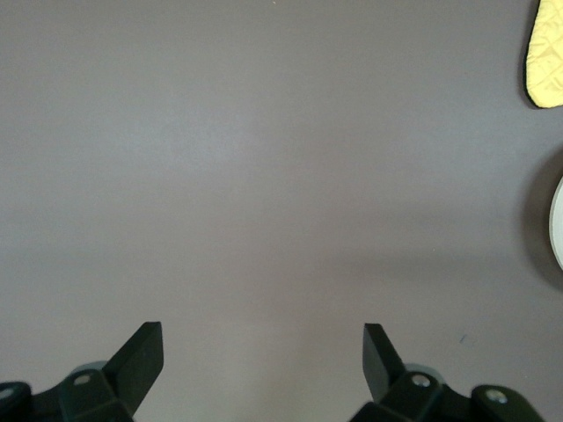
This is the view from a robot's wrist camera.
Input: Which object, pixel 71,25 or pixel 15,378, has more distance to the camera?
Output: pixel 15,378
Input: distance from camera to pixel 44,52?
Output: approx. 593 millimetres
Input: camera to pixel 80,140 distance pls
Output: approx. 610 millimetres
Input: From the viewpoint of this shot, is pixel 83,171 under 800 millimetres away? Answer yes or no.
Output: yes
Input: depth from camera for pixel 16,192
Output: approx. 628 millimetres
Input: From where this photo was taken, how far away is pixel 177,284?
Output: approx. 636 millimetres
